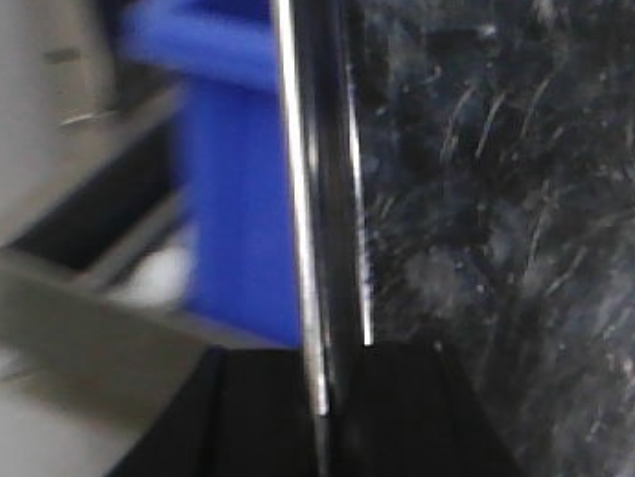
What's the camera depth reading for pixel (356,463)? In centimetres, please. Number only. 8.7
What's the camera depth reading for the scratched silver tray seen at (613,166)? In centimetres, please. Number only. 15.4
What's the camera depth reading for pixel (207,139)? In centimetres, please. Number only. 41.3
